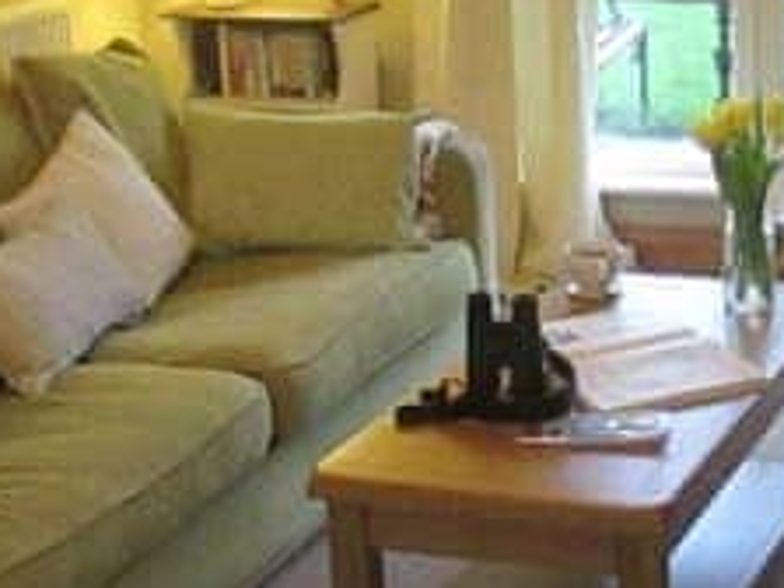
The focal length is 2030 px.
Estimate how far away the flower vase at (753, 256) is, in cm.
360.9
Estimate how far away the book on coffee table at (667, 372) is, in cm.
328.7
